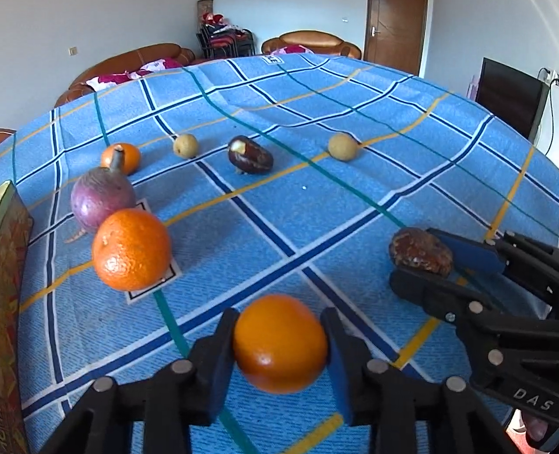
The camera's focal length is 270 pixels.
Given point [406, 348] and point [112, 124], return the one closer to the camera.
Point [406, 348]
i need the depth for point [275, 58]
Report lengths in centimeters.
42.6 cm
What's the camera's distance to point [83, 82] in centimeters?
172.4 cm
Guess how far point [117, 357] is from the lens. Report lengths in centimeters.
10.4 cm
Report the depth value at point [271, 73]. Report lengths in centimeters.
40.5 cm
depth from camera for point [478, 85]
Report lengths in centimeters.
132.9 cm
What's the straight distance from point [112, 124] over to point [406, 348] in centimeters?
40.2 cm
